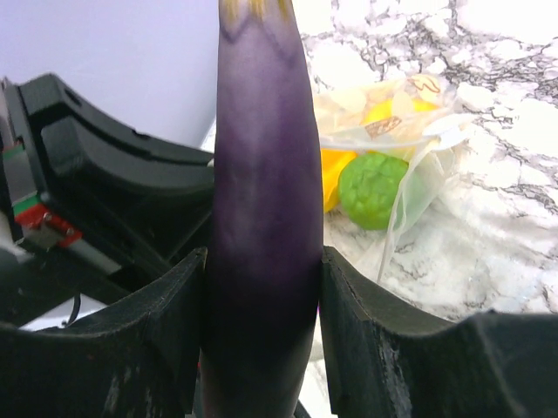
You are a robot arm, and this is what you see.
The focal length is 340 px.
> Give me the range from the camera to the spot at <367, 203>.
~11.6 inches
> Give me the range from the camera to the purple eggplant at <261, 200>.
~4.2 inches
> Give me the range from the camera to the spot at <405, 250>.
~13.3 inches
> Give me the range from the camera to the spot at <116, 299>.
~5.5 inches
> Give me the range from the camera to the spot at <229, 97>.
~4.1 inches
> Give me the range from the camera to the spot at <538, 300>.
~10.3 inches
